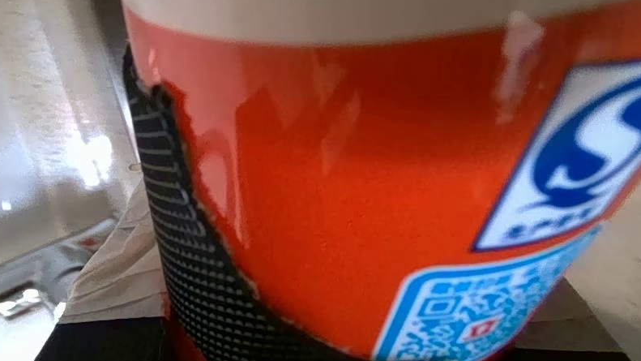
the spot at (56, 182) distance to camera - 16.0 inches
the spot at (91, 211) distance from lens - 16.4 inches
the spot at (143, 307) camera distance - 3.4 inches
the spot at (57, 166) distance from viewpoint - 15.8 inches
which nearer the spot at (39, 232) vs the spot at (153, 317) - The spot at (153, 317)
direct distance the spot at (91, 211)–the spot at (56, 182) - 1.4 inches
